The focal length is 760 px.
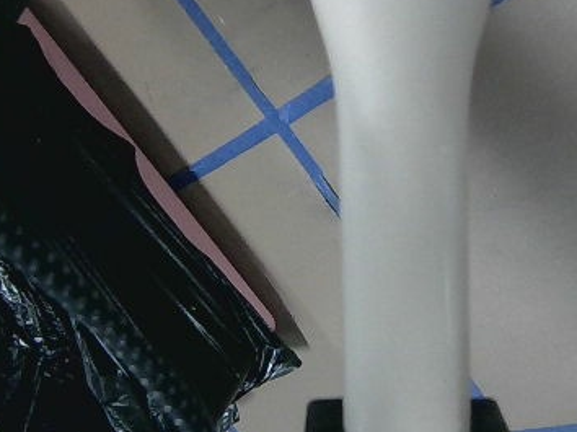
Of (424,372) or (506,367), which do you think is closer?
(424,372)

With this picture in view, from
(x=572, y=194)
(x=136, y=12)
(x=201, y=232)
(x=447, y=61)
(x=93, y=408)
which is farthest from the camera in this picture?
(x=93, y=408)

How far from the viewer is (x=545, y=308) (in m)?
0.383

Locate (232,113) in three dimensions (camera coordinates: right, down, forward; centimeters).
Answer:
(-3.1, -5.6, 41.5)

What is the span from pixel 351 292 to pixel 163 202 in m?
0.342

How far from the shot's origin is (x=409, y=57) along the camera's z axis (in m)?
0.120

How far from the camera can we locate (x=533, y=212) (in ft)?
1.157

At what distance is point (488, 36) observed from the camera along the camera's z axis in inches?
12.33

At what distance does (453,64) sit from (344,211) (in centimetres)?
3.2

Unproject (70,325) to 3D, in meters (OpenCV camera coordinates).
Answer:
(-0.137, 0.069, 0.495)

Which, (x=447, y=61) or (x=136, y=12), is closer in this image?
(x=447, y=61)

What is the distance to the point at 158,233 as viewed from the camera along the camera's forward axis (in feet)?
1.492

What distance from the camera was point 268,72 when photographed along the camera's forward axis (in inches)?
15.19

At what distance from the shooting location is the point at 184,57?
410 millimetres

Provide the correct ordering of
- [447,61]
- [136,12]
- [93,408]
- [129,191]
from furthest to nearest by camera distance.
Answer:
1. [93,408]
2. [129,191]
3. [136,12]
4. [447,61]

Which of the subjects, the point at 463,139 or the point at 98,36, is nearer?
the point at 463,139

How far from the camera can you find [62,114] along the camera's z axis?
431mm

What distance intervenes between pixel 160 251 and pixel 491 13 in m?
0.240

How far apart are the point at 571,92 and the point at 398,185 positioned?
0.703 ft

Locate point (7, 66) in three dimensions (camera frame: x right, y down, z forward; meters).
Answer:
(-0.152, -0.082, 0.419)

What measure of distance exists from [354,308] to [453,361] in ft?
0.063

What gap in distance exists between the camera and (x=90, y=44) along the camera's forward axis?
441 millimetres

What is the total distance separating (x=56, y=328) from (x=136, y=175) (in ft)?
0.466
